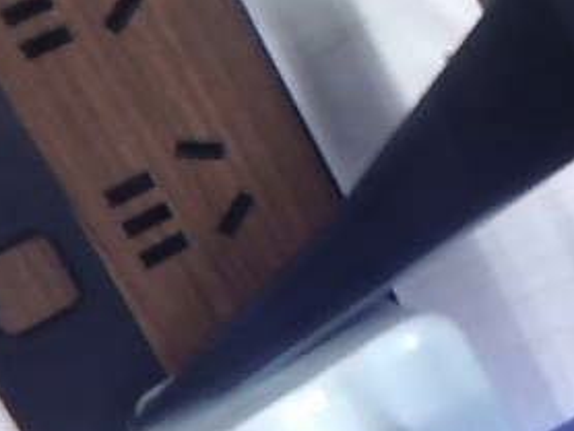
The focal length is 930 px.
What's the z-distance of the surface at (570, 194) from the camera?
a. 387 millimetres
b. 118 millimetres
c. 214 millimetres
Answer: c
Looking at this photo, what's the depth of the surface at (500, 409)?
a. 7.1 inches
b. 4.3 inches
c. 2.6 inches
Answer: b
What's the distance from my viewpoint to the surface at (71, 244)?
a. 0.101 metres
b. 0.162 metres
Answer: b
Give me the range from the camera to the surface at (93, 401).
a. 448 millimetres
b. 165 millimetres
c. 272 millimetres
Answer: b
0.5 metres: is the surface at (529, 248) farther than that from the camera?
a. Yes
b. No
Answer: b
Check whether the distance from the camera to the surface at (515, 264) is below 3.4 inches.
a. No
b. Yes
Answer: a
